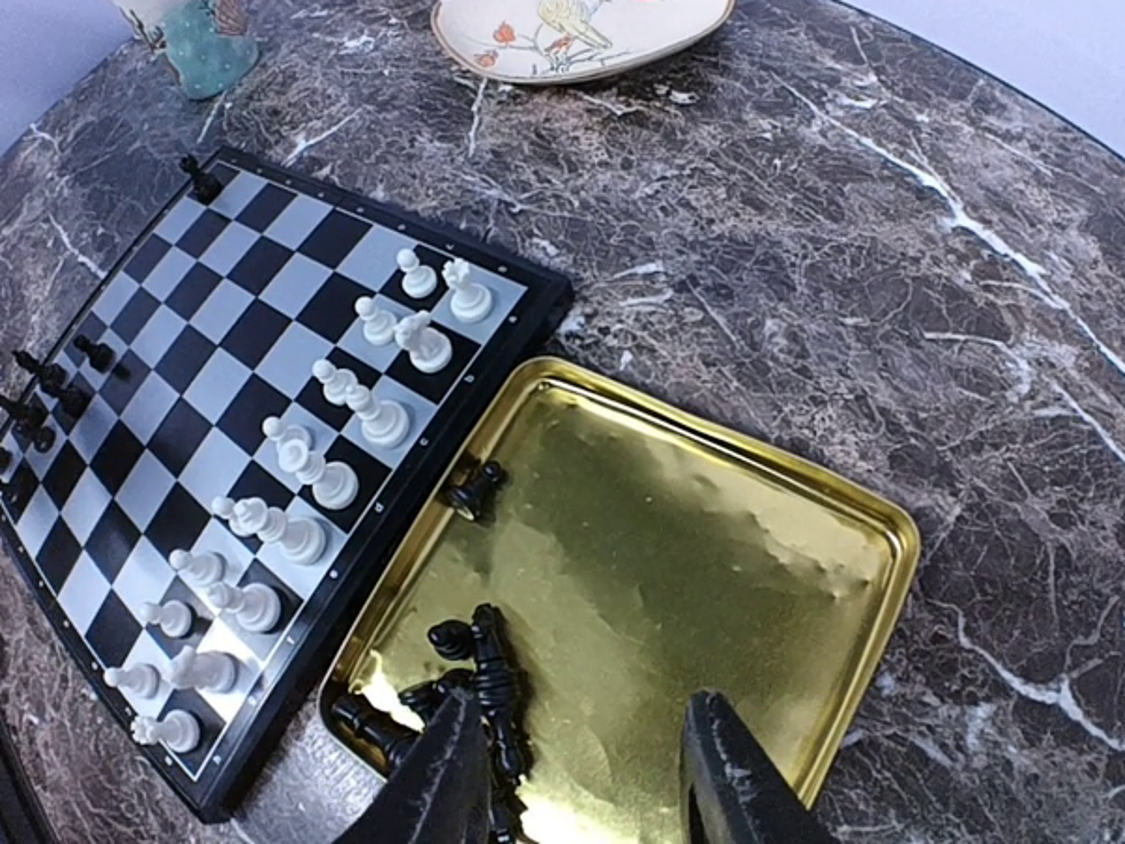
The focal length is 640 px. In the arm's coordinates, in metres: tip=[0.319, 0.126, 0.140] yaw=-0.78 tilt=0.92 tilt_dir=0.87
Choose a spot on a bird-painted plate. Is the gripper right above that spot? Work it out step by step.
Bird-painted plate: pixel (547, 12)
Spot straight below the gripper: (624, 708)
Error right in the picture: about -0.036 m
Error up in the picture: about 0.412 m
Picture right, in the arm's axes = (cos(yaw), sin(yaw)) = (cos(-0.78), sin(-0.78)) = (0.711, -0.703)
Picture up, in the arm's axes = (-sin(yaw), cos(yaw)) = (0.703, 0.711)
Move = error right * picture right + error up * picture up = -0.036 * (0.711, -0.703) + 0.412 * (0.703, 0.711) = (0.264, 0.318) m
Goal = tip + move = (0.319, 0.126) + (0.264, 0.318) = (0.583, 0.444) m
Distance to move = sqrt(0.264^2 + 0.318^2) = 0.413 m
Lined up (within 0.02 m)? 0.413 >= 0.02, so no
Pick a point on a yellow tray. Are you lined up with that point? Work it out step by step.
Yellow tray: pixel (663, 558)
Spot straight below the gripper: (624, 708)
Error right in the picture: about 0.015 m
Error up in the picture: about 0.054 m
Picture right, in the arm's axes = (cos(yaw), sin(yaw)) = (cos(-0.78), sin(-0.78)) = (0.711, -0.703)
Picture up, in the arm's axes = (-sin(yaw), cos(yaw)) = (0.703, 0.711)
Move = error right * picture right + error up * picture up = 0.015 * (0.711, -0.703) + 0.054 * (0.703, 0.711) = (0.049, 0.028) m
Goal = tip + move = (0.319, 0.126) + (0.049, 0.028) = (0.368, 0.154) m
Distance to move = sqrt(0.049^2 + 0.028^2) = 0.056 m
Lined up (within 0.02 m)? 0.056 >= 0.02, so no
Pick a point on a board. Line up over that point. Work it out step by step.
Board: pixel (234, 292)
Spot straight below the gripper: (624, 708)
Error right in the picture: about -0.196 m
Error up in the picture: about 0.188 m
Picture right, in the arm's axes = (cos(yaw), sin(yaw)) = (cos(-0.78), sin(-0.78)) = (0.711, -0.703)
Picture up, in the arm's axes = (-sin(yaw), cos(yaw)) = (0.703, 0.711)
Move = error right * picture right + error up * picture up = -0.196 * (0.711, -0.703) + 0.188 * (0.703, 0.711) = (-0.007, 0.271) m
Goal = tip + move = (0.319, 0.126) + (-0.007, 0.271) = (0.312, 0.397) m
Distance to move = sqrt((-0.007)^2 + 0.271^2) = 0.271 m
Lined up before the move (within 0.02 m)? 0.271 >= 0.02, so no
